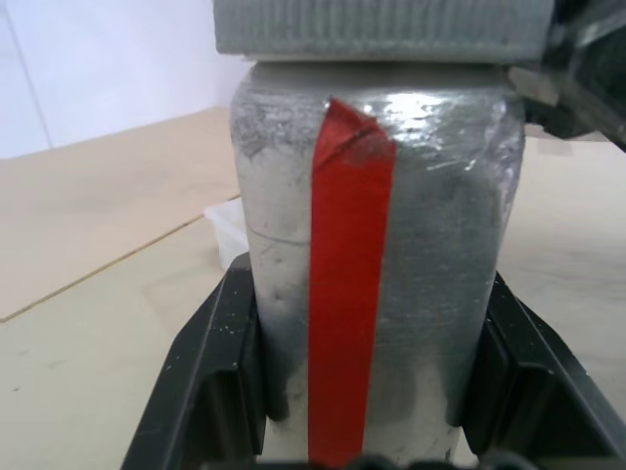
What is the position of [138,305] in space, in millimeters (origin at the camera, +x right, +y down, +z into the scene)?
(-109, 43, 237)

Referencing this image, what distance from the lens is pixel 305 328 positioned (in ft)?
0.201

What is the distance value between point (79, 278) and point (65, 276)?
0.041ft

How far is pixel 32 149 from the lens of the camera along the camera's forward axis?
1.863 ft

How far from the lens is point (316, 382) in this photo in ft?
0.201

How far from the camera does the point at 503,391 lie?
2.39 inches

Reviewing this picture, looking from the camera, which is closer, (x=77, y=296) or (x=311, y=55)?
(x=311, y=55)

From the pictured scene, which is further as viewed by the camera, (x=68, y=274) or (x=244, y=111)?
(x=68, y=274)

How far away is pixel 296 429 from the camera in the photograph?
0.235 feet

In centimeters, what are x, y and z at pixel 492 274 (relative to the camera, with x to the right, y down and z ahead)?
(2.8, 0.6, 6.0)

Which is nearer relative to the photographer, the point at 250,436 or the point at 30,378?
the point at 250,436

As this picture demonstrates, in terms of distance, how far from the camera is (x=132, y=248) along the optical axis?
300 mm

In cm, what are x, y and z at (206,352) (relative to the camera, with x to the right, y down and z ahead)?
(-1.7, 1.8, 6.0)

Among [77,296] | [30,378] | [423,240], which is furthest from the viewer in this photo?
[77,296]

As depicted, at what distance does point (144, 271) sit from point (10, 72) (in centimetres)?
46.9

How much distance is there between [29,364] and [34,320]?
41mm

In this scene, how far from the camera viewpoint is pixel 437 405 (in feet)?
0.219

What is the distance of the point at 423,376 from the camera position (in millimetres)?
63

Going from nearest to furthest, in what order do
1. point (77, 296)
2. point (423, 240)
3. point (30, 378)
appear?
1. point (423, 240)
2. point (30, 378)
3. point (77, 296)

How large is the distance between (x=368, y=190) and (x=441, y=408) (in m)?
0.042

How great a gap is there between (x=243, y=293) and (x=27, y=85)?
26.10 inches

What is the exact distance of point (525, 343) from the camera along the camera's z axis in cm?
6.1
